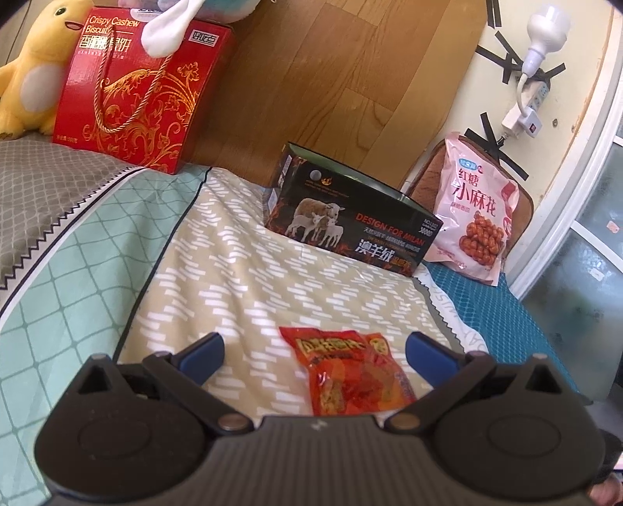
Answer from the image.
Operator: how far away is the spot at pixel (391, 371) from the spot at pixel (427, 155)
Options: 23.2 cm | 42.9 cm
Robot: 42.9 cm
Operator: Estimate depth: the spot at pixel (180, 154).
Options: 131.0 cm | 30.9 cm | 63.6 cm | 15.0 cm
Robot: 30.9 cm
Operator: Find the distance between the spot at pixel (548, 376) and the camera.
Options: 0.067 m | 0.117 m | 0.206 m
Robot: 0.067 m
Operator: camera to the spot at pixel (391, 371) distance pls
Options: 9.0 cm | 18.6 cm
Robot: 18.6 cm
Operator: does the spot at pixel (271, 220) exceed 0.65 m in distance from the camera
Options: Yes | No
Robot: No
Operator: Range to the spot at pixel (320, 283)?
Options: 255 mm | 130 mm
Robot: 255 mm
